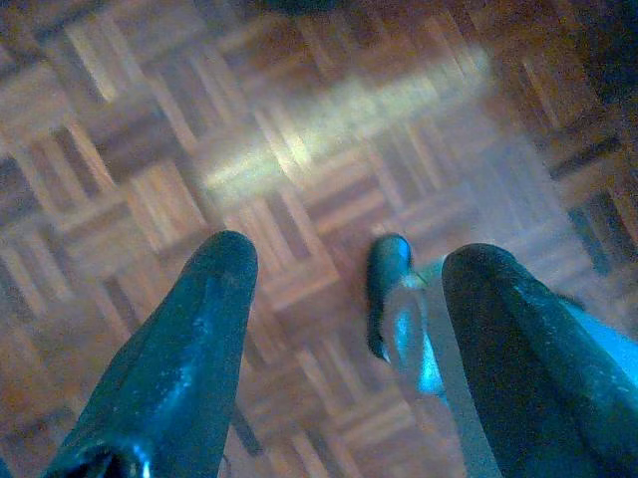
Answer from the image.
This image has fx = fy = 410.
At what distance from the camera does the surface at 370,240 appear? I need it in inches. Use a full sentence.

The distance between the lens and the surface at 370,240 is 25.9 in.

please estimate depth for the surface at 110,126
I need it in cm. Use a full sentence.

Measured from the camera, the surface at 110,126 is 64.4 cm away.

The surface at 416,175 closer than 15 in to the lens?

No.

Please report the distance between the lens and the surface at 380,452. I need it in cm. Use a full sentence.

The surface at 380,452 has a depth from the camera of 67.9 cm.

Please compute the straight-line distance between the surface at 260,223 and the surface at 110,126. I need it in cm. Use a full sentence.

The surface at 260,223 and the surface at 110,126 sit about 28.6 cm from each other.

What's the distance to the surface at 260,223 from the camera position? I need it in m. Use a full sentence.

Along the camera's viewing axis, the surface at 260,223 is 0.656 m out.

